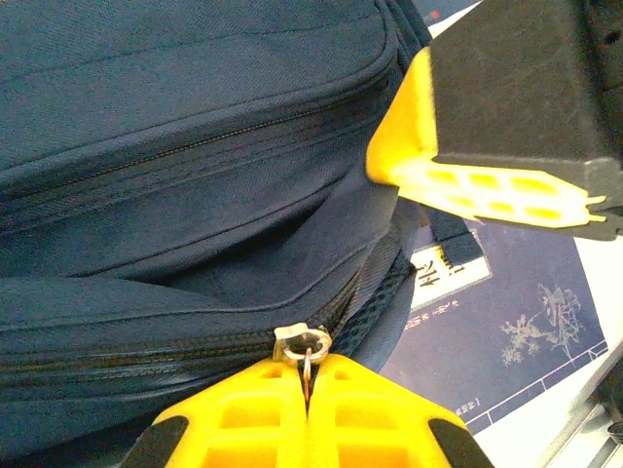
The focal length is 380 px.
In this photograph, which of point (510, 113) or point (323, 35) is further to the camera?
point (323, 35)

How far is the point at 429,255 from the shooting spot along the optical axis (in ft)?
0.824

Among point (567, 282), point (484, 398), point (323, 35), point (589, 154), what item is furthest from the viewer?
point (567, 282)

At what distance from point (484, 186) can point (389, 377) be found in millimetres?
162

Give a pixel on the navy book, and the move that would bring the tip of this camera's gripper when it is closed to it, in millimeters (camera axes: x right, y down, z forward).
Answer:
(506, 327), offset (136, 27, 165)

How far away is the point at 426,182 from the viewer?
4.31 inches

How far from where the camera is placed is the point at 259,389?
0.240 feet

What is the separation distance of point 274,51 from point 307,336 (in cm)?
10.2

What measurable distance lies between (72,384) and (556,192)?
11.7 cm

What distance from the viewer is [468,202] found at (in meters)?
0.113

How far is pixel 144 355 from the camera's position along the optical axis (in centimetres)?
8.3

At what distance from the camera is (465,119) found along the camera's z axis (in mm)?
90

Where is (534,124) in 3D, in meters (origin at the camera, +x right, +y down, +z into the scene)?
(0.048, -0.024, 0.079)

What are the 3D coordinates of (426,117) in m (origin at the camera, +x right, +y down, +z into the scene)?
(0.031, -0.031, 0.097)

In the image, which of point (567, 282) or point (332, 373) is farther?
point (567, 282)

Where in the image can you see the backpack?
(186, 146)

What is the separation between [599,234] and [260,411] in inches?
3.90

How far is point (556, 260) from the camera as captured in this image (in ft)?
0.927

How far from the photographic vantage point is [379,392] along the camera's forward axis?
0.237 ft
